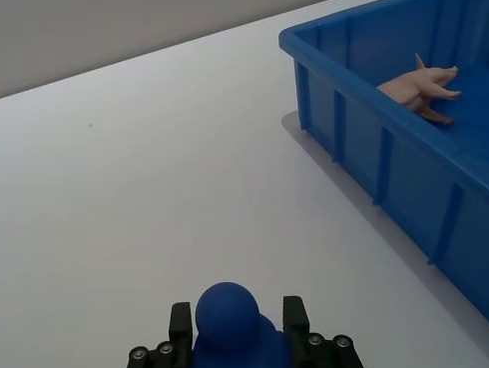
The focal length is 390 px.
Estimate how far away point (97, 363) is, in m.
0.173
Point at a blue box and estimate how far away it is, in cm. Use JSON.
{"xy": [455, 184], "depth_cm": 14.6}
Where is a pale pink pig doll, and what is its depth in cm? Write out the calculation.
Pixel: (412, 89)
Opposite edges: (395, 79), (456, 97)
Span in the image = sqrt((456 - 395)^2 + (97 - 79)^2) = 64 px
True span ≈ 3.8 cm
Depth = focal length * true span / span in the image = 390 * 3.8 / 64 = 23.2 cm
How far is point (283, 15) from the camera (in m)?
0.487
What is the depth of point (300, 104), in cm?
27.0
